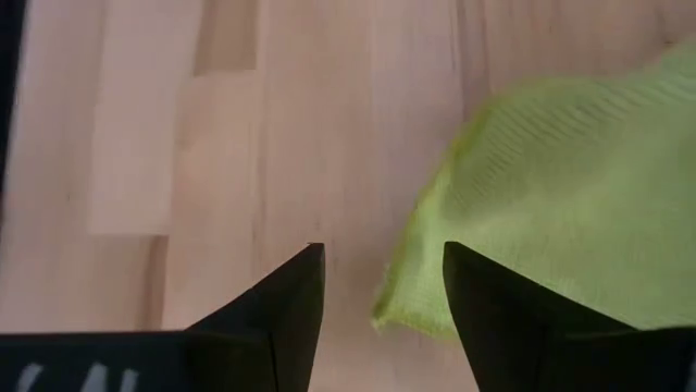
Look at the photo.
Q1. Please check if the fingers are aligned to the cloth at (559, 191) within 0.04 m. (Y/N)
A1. N

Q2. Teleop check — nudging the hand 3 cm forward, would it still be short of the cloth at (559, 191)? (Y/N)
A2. N

